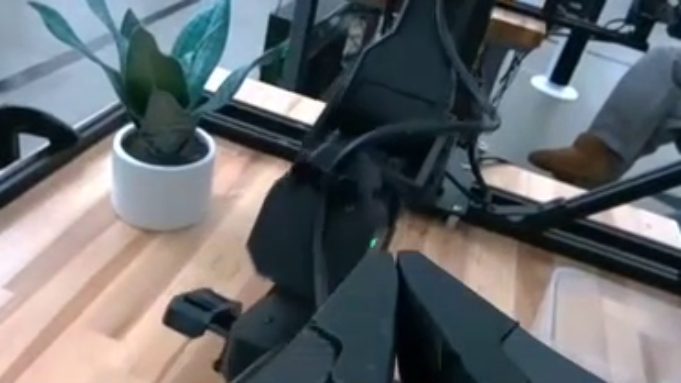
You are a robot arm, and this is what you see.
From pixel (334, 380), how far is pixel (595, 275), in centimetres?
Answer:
69.6 centimetres.
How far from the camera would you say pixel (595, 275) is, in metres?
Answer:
0.686 metres.
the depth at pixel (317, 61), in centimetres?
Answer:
212.8 centimetres.
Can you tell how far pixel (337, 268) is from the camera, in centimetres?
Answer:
32.8 centimetres.
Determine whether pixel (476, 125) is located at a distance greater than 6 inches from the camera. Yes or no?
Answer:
Yes.
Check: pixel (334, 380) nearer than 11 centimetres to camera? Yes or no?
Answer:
Yes.
